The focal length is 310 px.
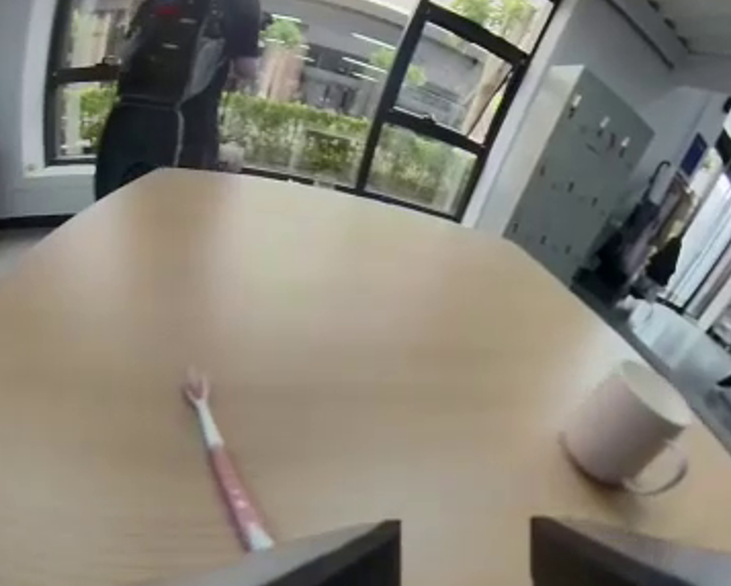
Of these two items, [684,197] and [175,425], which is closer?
[175,425]

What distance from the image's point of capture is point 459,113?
7.563ft

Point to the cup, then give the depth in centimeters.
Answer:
(625, 425), 15.8 centimeters

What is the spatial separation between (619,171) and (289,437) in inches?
104.40

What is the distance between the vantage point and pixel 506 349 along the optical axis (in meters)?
0.337

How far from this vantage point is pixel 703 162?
2085 millimetres

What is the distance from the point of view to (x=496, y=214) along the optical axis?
2.117 m

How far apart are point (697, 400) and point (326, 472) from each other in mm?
2731

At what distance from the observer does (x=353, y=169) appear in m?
2.441

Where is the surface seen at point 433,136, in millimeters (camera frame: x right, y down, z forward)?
(472, -1251, 2385)

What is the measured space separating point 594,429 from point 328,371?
22.3 cm

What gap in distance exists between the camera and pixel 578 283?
2644 millimetres

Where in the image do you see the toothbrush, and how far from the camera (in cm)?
[222,466], 16.2 cm

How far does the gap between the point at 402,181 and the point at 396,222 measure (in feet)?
6.594

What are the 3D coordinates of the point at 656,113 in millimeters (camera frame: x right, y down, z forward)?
(2360, -1811, 1906)

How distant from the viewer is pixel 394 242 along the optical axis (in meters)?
0.570

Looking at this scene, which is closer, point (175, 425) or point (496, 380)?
point (175, 425)

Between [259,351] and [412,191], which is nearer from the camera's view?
[259,351]

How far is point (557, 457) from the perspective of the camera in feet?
0.650
